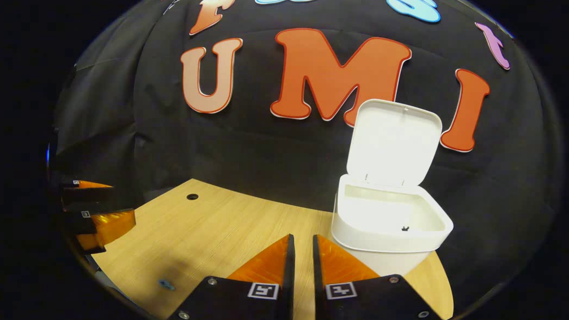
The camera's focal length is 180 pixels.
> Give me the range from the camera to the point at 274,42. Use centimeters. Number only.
37.2
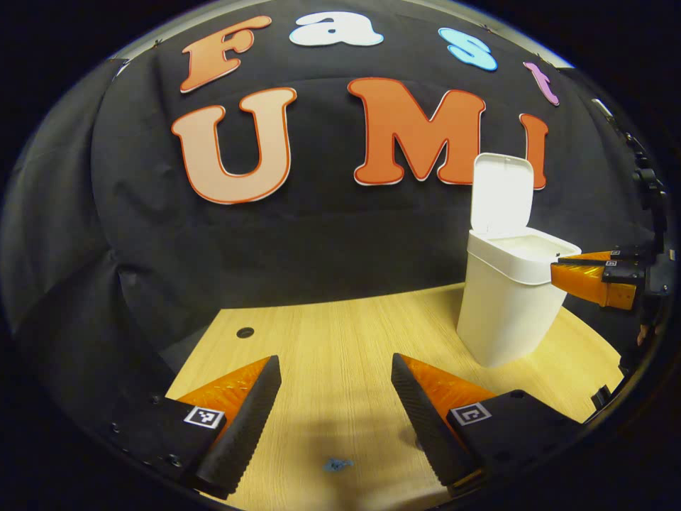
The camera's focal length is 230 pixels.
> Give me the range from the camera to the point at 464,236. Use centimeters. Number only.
54.2
